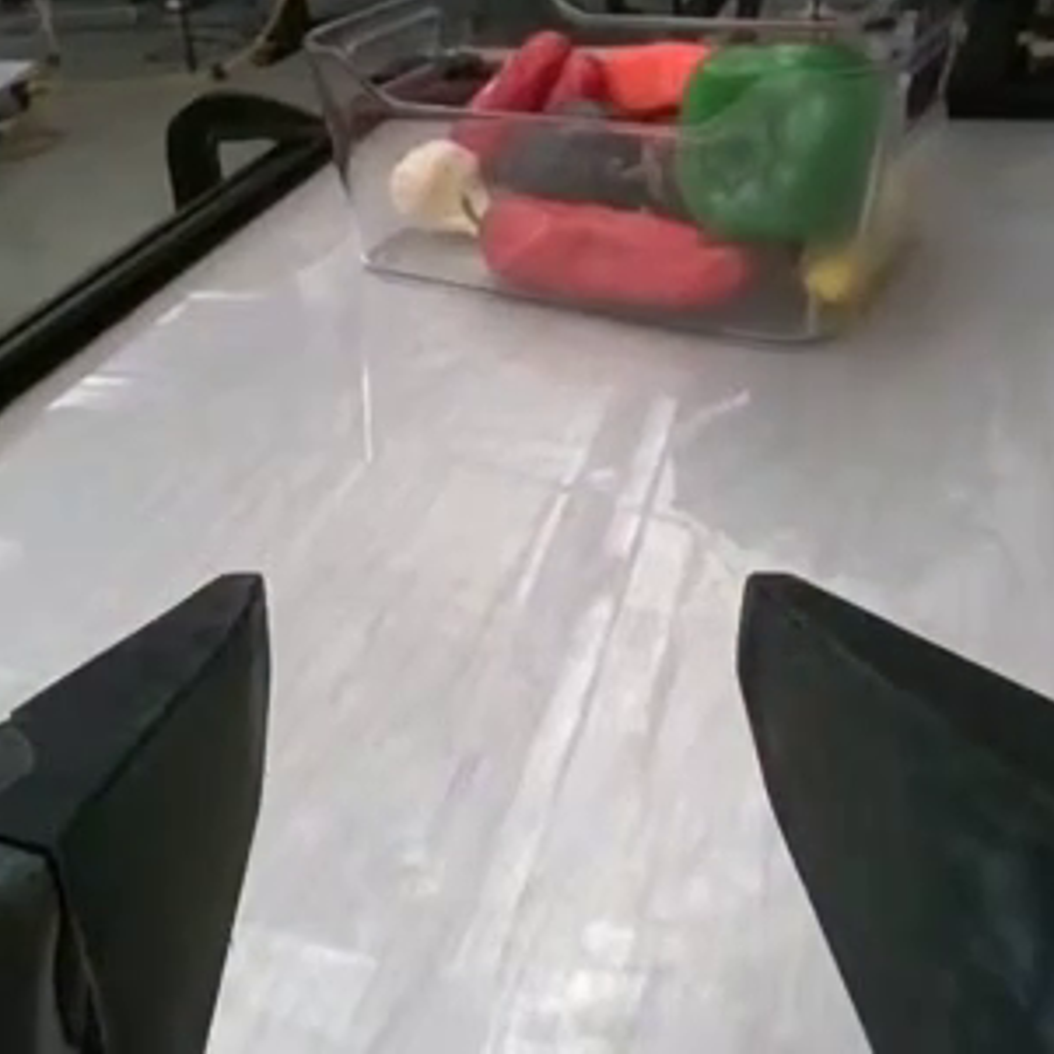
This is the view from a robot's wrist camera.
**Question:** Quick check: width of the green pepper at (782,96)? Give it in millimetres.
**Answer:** 69 mm

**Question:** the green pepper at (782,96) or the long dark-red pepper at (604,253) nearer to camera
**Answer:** the green pepper

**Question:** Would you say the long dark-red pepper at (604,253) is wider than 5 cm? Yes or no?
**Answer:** no

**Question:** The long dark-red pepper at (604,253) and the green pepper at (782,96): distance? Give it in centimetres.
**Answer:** 9.5 cm

